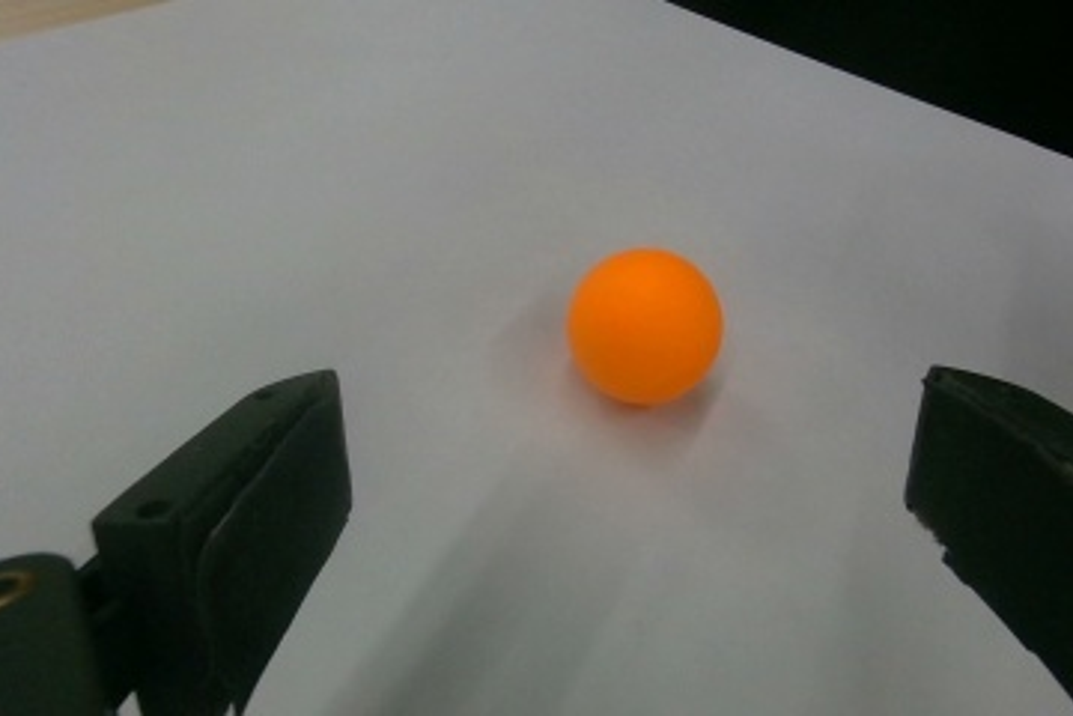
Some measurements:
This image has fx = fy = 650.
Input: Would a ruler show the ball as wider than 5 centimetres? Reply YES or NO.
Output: NO
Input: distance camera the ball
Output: It's roughly 15 centimetres from the lens.
